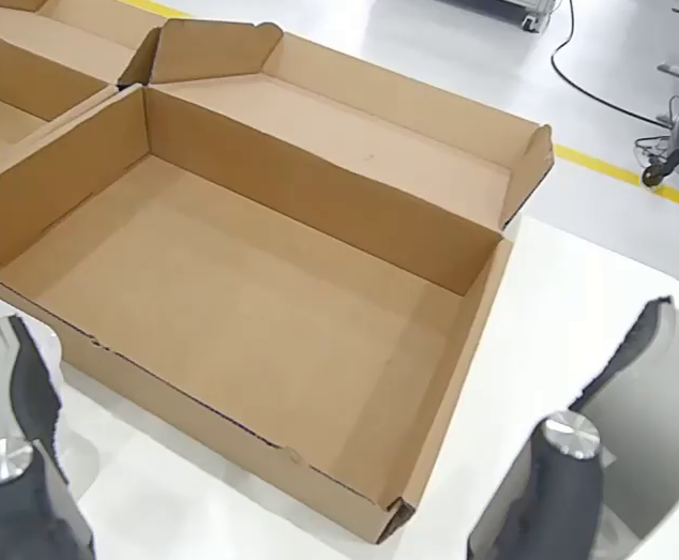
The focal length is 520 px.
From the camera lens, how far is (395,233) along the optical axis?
1.328ft

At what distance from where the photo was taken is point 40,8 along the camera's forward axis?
2.083 feet

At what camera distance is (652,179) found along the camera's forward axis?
1.694 m

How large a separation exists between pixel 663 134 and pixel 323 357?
7.092 feet

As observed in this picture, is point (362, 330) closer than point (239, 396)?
No

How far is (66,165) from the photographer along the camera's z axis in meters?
0.373

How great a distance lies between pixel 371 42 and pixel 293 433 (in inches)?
82.67

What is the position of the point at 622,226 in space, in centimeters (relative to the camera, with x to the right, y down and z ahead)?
(83.8, -15.8, 154.7)

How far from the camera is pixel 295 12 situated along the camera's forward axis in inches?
86.35

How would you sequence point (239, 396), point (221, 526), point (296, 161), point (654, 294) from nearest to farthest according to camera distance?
1. point (221, 526)
2. point (239, 396)
3. point (296, 161)
4. point (654, 294)

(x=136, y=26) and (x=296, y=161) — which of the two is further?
(x=136, y=26)

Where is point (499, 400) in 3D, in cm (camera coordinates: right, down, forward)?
(10.9, 8.4, 35.8)

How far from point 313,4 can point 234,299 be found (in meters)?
2.287

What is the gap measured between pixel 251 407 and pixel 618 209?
1.604 m

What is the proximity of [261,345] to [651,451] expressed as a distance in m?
0.286

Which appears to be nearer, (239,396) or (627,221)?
(239,396)

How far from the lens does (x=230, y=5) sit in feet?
7.007

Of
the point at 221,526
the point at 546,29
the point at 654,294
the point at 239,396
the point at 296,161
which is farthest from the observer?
the point at 546,29

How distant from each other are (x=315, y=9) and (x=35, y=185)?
221.6 cm

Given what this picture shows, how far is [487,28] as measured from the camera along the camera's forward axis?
2428 mm

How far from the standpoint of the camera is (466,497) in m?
0.308

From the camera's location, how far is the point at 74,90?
430 mm

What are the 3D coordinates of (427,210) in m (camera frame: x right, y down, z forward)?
(0.062, -0.051, 0.382)
